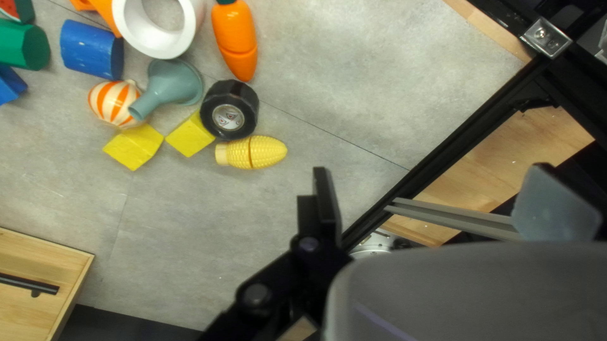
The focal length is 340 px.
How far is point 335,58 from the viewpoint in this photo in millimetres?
322

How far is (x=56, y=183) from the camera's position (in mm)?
448

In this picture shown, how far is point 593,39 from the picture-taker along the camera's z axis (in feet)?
0.890

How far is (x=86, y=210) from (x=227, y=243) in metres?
0.205

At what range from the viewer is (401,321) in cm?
6.7

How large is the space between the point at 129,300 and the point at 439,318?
2.435 feet

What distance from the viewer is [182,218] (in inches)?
19.35

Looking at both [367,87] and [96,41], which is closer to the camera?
[96,41]

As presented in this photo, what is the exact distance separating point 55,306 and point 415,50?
0.580 metres

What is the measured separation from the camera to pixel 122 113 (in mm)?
314

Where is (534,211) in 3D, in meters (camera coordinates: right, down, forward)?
(0.097, 0.016, 0.141)

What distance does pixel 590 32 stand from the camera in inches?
10.74

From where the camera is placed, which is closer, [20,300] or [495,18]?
[495,18]

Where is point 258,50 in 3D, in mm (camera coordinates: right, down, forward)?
(-40, -115, 318)

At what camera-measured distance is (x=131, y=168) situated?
386 mm

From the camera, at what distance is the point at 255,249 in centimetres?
54.3

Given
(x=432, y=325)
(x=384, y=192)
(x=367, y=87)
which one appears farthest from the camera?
(x=384, y=192)

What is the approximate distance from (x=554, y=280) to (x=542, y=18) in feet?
0.998

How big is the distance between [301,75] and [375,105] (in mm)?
84

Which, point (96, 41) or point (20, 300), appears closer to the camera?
point (96, 41)

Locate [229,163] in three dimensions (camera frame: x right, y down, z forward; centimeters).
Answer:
(-7.9, -1.1, 37.5)

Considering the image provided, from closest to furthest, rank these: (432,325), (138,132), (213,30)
(432,325), (213,30), (138,132)

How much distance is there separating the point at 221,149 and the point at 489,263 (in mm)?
324
